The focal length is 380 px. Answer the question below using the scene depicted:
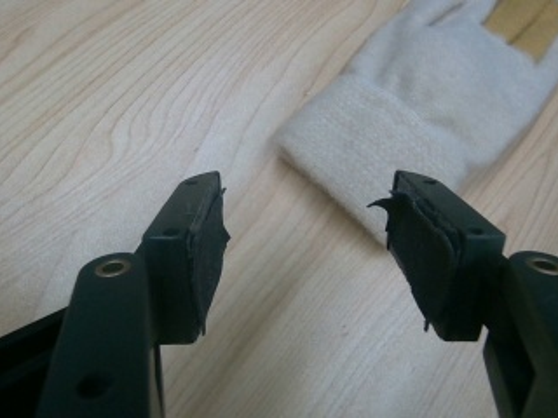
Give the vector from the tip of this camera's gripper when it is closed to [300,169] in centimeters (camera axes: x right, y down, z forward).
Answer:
(0.4, -1.2, 5.6)

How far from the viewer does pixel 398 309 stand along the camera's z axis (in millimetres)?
155

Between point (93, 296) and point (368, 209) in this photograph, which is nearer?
point (93, 296)

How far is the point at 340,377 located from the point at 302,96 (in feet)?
0.422

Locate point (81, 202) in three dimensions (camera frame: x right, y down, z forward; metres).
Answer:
(-0.081, -0.003, 0.155)

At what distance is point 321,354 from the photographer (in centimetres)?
14.5

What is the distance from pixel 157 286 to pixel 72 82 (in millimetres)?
143

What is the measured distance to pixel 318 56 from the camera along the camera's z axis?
0.199m

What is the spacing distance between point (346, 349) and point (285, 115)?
0.108m

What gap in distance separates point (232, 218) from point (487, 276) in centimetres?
10.5

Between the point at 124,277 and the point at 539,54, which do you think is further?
the point at 539,54

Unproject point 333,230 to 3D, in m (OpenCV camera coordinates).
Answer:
(0.024, 0.009, 0.164)

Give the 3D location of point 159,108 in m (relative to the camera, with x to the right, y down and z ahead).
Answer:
(-0.055, -0.047, 0.176)

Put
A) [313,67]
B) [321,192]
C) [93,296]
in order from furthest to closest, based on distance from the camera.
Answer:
[313,67]
[321,192]
[93,296]

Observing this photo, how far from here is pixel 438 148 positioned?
0.530 feet

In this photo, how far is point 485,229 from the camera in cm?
7.5

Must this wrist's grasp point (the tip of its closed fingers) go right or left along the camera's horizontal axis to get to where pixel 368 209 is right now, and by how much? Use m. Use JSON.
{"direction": "right", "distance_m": 0.031}

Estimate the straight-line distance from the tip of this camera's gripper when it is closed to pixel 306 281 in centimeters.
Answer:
5.8

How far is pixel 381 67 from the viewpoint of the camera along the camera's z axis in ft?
0.586

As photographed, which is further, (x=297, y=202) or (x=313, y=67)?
(x=313, y=67)

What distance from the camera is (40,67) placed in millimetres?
177

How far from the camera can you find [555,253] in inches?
6.82

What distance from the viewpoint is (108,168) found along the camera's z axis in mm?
162

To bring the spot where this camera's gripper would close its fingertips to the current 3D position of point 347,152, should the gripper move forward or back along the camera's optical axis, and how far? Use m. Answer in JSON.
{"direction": "forward", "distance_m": 0.052}

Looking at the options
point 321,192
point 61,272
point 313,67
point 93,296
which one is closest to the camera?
point 93,296

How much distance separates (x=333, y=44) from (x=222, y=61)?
0.201 ft

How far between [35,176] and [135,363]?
0.136 metres
